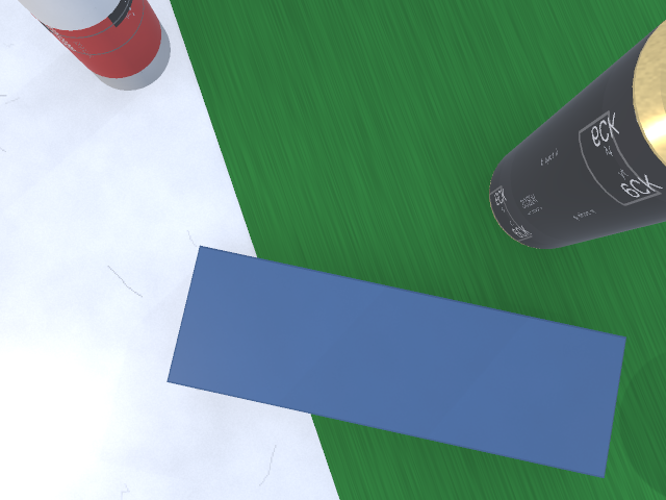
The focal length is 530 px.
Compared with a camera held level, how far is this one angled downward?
84°.
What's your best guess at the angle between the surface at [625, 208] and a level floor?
90°.
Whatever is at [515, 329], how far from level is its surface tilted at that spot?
0°.
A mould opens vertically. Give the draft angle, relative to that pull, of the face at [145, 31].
0°.
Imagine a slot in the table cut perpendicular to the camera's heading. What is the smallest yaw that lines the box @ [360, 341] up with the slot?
12°.
